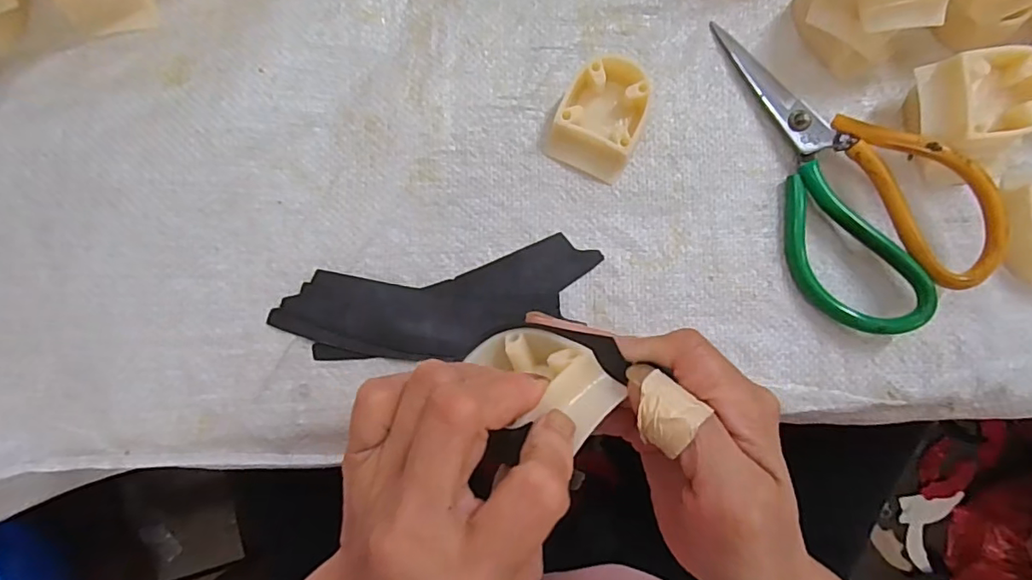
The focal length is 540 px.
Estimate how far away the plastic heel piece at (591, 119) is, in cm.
29.2
